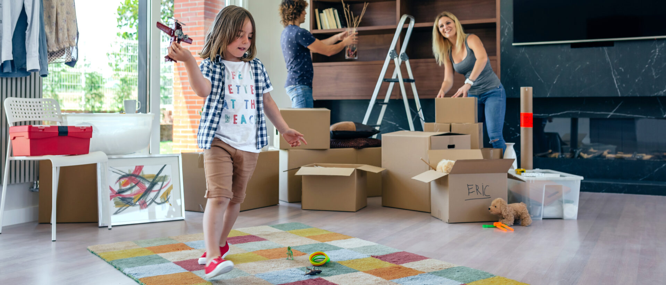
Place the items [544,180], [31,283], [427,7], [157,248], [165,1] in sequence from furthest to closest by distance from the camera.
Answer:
[427,7], [165,1], [544,180], [157,248], [31,283]

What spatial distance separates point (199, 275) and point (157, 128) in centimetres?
202

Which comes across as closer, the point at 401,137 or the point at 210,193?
the point at 210,193

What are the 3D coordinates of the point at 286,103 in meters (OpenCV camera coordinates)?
(-0.45, -0.38, 4.76)

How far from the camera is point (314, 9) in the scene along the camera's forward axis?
4230mm

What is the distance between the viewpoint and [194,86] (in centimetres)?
145

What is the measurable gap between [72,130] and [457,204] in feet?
6.13

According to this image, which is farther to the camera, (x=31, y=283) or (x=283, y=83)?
(x=283, y=83)

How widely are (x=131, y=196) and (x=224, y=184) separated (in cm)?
117

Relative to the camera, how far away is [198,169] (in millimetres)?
2789

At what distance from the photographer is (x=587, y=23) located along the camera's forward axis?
369cm

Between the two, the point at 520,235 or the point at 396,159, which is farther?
the point at 396,159

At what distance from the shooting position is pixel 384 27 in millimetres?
4070

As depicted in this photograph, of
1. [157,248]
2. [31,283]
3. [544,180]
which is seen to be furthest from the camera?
[544,180]

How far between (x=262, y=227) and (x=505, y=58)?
8.27ft

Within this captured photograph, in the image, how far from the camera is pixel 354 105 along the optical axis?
4.57 meters

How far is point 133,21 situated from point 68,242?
1.61 meters

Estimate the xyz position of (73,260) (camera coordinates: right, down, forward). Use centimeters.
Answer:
(-95, 44, 181)

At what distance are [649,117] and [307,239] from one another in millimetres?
3081

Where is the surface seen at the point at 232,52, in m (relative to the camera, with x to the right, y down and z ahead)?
(-0.33, -0.29, 1.60)

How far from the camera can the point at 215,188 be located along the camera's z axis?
1559 mm

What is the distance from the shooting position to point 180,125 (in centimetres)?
365

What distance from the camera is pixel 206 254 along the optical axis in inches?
64.9
